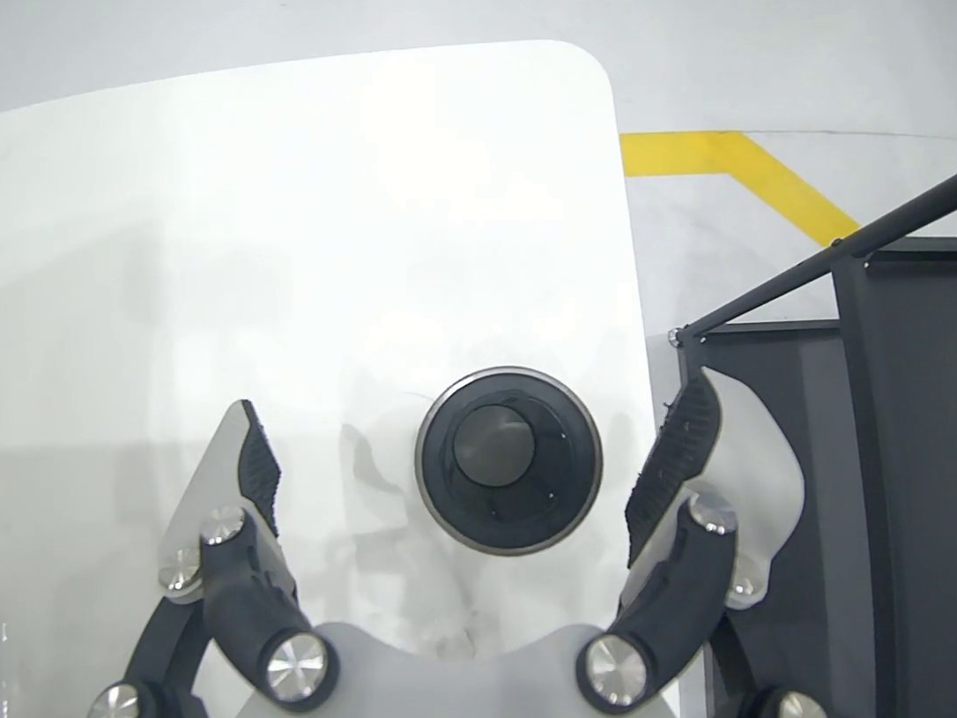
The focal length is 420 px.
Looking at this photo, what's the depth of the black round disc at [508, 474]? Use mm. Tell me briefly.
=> Its depth is about 116 millimeters.
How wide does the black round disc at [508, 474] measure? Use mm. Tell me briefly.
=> About 49 millimeters.
